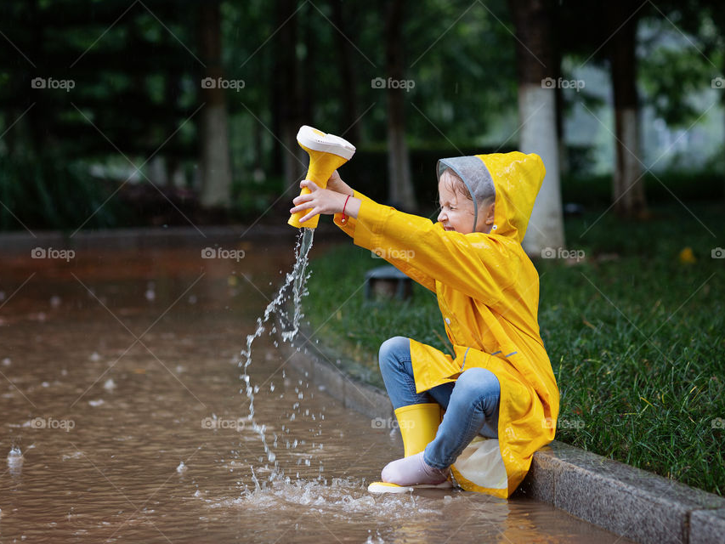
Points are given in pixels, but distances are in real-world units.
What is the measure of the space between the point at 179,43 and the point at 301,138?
37285 millimetres

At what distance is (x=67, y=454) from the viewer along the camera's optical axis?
8.76 meters

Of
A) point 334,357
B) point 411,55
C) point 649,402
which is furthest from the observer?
point 411,55

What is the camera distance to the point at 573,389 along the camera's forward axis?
28.7 ft

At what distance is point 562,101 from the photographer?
49372mm

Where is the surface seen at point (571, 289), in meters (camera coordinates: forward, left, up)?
(15.75, -1.66, -0.14)

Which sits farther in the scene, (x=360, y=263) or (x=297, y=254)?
(x=360, y=263)

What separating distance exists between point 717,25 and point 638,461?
84.6ft

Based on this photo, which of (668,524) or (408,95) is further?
(408,95)

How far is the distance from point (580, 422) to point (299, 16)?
147ft

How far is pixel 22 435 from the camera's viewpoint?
943 centimetres

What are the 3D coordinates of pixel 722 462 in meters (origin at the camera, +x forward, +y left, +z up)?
(6.62, -1.20, -0.64)

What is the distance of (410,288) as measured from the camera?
15.7 metres

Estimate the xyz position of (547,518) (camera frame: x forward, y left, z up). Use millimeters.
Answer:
(6832, -637, -849)

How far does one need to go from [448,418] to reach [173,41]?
129 ft

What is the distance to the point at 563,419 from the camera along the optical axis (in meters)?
8.01

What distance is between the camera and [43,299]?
64.9 feet

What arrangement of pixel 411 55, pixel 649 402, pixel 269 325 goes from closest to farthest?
pixel 649 402 → pixel 269 325 → pixel 411 55

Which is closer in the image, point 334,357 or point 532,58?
point 334,357

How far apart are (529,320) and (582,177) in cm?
5125

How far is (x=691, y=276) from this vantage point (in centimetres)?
1687

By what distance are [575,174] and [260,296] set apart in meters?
45.2

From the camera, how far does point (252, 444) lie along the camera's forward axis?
9.13 m
